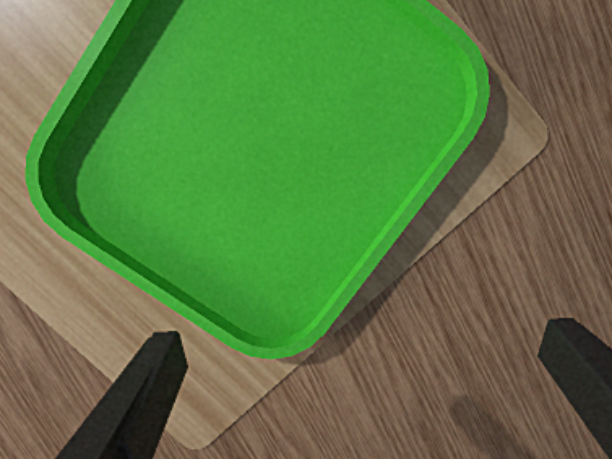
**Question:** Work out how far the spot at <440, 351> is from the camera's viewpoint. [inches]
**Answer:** 9.0

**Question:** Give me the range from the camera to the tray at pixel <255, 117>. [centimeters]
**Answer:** 20.7

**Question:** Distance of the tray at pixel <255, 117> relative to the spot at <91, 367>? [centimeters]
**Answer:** 17.9

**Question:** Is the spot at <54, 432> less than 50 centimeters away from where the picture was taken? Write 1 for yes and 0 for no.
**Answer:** 1

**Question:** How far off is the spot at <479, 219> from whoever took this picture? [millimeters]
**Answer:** 218

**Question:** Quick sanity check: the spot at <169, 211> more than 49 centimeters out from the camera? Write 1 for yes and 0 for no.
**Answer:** 0

